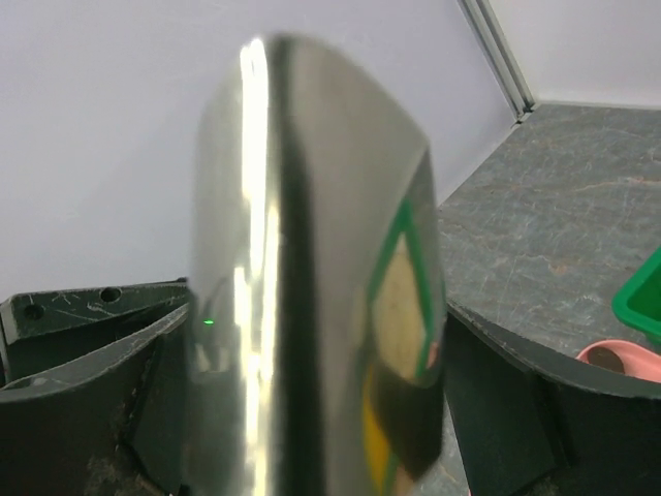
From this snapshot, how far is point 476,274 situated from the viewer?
55.8 centimetres

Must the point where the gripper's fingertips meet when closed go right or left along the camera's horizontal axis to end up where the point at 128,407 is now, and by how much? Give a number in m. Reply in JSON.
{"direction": "left", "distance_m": 0.041}

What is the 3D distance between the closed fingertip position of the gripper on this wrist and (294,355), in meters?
0.06

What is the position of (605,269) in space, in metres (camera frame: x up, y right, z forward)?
(-0.023, 0.309, 0.445)

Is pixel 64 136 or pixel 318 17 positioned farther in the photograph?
pixel 318 17

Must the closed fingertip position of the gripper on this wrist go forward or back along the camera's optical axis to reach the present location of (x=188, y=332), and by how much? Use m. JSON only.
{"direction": "back", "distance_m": 0.028}

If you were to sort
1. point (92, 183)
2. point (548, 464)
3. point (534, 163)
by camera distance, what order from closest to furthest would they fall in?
point (548, 464), point (92, 183), point (534, 163)

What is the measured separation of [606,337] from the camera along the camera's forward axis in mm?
401

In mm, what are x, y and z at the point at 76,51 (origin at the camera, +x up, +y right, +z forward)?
(254, -324, 513)

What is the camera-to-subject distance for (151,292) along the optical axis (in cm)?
21.2

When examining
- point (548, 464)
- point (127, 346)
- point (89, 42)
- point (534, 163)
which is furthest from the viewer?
point (534, 163)

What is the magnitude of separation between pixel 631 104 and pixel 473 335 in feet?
2.16

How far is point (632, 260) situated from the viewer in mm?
432

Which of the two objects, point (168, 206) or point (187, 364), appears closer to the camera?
point (187, 364)

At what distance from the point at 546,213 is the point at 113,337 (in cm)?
53.8

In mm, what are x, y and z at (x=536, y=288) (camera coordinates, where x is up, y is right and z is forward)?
(-48, 251, 485)

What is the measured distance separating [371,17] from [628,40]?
351 millimetres

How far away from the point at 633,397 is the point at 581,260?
1.600 ft

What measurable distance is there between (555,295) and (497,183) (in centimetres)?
24.3

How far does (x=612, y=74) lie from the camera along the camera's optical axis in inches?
22.78

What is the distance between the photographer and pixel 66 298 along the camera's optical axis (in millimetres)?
197

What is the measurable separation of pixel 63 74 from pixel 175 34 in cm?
15.2

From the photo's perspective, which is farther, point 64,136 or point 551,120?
point 551,120

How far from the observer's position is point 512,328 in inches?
18.61

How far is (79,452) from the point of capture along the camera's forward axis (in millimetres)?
68

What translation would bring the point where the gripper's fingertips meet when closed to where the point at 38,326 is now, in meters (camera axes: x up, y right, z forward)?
(-0.015, -0.133, 0.037)

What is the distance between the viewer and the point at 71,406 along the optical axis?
6.6cm
